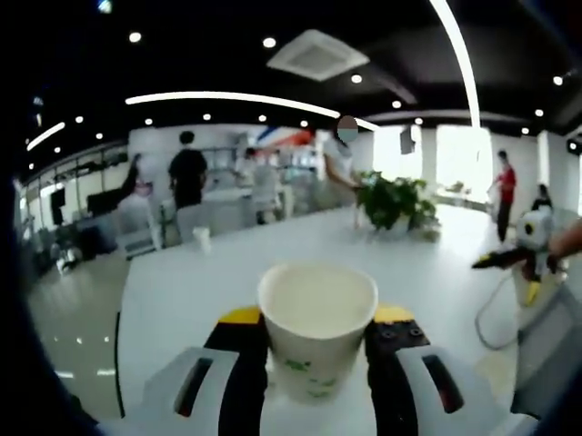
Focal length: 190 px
The point at 459,116 and the point at 356,275: which one is nearer to the camera? Answer: the point at 356,275
How do the point at 312,100 and the point at 410,272 compare, which is closer to the camera? Answer: the point at 410,272
Determine the distance from the point at 169,329 to the point at 356,275. Answer: 439 millimetres
what is distance of the point at 436,246 to the camera Answer: 707 millimetres
camera distance: the point at 169,329 less than the point at 341,71? Answer: yep
